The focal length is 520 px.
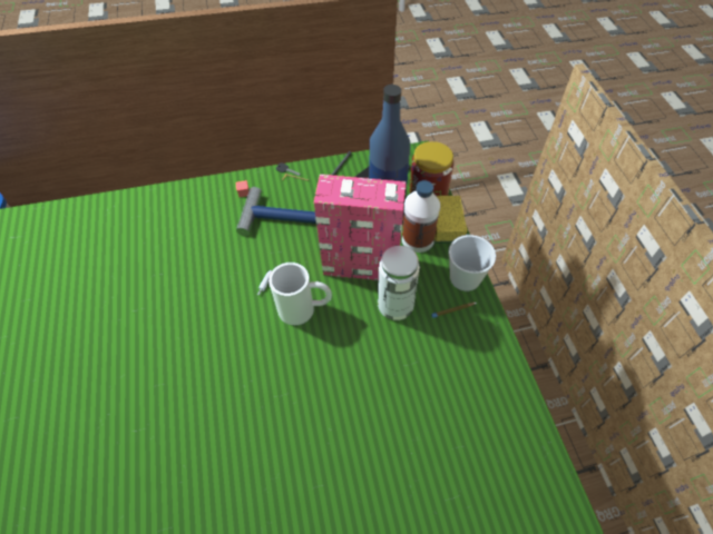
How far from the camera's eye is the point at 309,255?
1.04 metres

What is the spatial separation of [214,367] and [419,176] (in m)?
0.53

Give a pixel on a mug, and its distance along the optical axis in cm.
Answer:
(299,302), 89.6 cm

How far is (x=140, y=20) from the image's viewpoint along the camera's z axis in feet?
3.95

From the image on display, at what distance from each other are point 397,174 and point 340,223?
17.6 centimetres

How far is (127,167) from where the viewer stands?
5.020 feet

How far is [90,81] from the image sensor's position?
1.30 m

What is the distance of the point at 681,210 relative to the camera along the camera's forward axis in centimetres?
91.3

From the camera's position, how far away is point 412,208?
3.129 ft

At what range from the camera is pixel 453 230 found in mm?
1024

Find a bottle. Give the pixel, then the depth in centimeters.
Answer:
[390,141], 92.0 centimeters

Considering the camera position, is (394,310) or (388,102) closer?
(388,102)

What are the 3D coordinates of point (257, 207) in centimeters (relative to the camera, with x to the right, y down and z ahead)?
(-20.1, -12.2, 108.3)

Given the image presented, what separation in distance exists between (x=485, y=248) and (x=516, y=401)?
0.927 feet

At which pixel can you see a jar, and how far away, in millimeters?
[398, 282], 846 millimeters

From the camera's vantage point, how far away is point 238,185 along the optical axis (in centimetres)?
112.1

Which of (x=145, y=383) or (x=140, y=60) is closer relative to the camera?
(x=145, y=383)

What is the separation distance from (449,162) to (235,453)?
2.146 ft

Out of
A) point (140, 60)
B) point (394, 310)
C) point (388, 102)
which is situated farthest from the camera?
point (140, 60)

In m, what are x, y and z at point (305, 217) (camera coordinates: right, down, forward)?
(-0.102, -0.101, 1.070)
